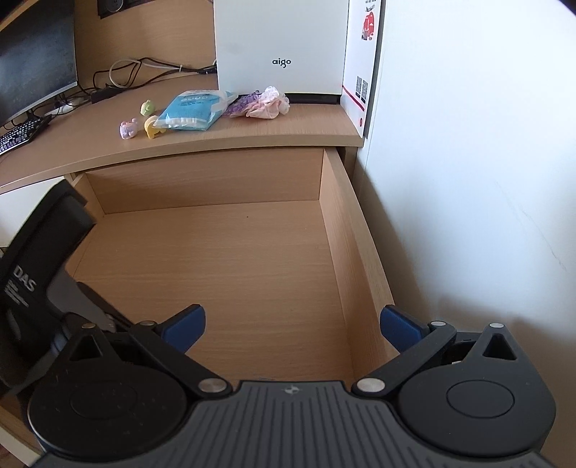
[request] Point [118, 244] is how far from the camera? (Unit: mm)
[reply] The depth is 358 mm.
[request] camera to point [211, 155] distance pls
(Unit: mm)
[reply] I'd estimate 357 mm.
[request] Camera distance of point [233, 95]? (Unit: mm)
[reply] Approximately 396 mm.
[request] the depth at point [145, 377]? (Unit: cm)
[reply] About 5.4 cm from the camera.
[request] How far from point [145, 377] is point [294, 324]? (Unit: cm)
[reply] They're about 24.3 cm apart.
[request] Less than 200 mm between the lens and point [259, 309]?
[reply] Nope.
